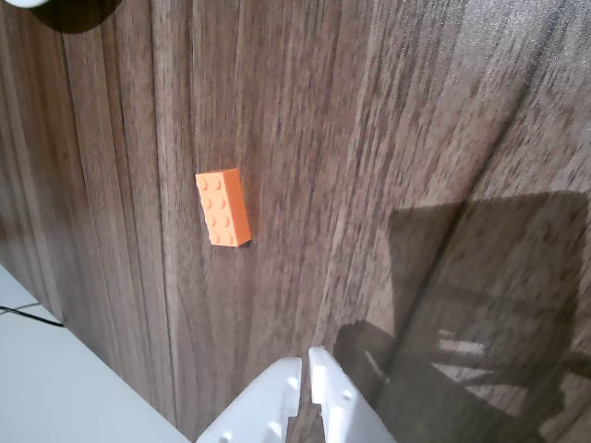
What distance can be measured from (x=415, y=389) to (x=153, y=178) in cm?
16.6

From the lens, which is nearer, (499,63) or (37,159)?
(499,63)

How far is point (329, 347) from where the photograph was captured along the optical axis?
0.475 ft

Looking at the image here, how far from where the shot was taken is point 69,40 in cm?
19.2

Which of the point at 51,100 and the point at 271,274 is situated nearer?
the point at 271,274

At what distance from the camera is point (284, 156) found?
0.421ft

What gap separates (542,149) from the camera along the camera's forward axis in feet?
0.27

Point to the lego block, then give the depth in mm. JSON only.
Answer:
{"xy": [223, 207], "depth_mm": 142}

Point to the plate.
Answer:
(23, 3)

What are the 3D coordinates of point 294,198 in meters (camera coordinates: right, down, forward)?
(0.010, -0.018, 0.132)

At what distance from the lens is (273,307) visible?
158 mm

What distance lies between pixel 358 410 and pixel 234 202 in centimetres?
9.6

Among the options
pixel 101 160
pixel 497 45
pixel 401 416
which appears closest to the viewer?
pixel 497 45

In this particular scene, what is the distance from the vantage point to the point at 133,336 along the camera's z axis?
0.873ft

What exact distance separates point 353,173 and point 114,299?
0.23m

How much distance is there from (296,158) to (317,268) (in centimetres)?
4.6

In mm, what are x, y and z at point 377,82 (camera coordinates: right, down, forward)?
(34, -50, 100)

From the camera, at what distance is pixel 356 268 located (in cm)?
12.4

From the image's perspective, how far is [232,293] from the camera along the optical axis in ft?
0.57
